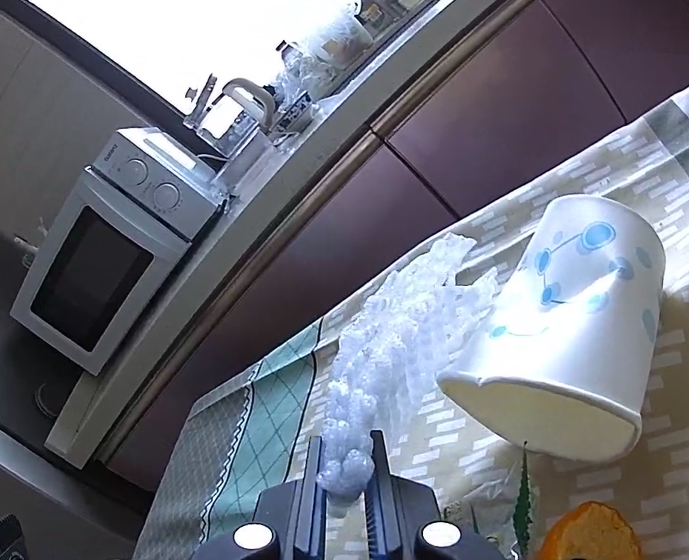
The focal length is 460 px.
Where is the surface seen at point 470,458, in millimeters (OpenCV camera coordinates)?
(52, 72, 170)

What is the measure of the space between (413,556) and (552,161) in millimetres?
661

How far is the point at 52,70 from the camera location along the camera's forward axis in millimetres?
924

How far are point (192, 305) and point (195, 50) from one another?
0.846 meters

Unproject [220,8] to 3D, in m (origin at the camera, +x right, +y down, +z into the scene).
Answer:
(-0.331, -0.756, 1.057)

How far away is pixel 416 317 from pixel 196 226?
71.9 cm

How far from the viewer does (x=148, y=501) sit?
74.0 cm

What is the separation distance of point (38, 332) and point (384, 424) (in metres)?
0.920

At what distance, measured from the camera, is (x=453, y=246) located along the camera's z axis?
0.159 m

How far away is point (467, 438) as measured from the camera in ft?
0.595

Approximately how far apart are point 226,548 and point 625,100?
2.586 feet

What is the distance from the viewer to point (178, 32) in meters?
1.064

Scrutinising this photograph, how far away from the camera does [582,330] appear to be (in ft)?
0.357

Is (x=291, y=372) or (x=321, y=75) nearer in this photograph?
(x=291, y=372)

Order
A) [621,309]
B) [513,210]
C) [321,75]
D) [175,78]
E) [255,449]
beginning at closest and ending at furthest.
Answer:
[621,309]
[513,210]
[255,449]
[321,75]
[175,78]

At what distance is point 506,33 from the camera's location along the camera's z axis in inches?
21.43

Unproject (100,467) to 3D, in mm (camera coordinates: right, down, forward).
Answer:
(-463, 340, 714)

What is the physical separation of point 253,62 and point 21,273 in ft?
2.661

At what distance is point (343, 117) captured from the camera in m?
0.561

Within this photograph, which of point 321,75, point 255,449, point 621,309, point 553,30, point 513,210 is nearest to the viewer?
point 621,309

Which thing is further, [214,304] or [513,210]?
[214,304]

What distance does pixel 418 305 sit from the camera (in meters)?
0.135
